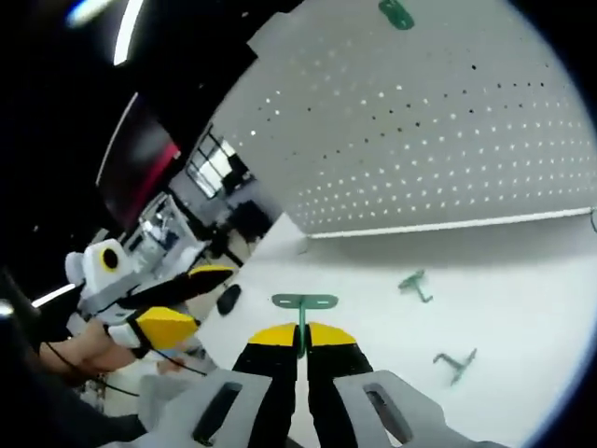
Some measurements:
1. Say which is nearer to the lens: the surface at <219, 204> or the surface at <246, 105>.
The surface at <246, 105>
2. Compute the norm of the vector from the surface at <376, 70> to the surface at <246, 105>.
Around 0.224 m
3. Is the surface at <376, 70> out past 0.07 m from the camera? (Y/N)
Y
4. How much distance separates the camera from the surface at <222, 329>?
Around 0.426 m
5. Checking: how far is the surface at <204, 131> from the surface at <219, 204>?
Around 2.091 m
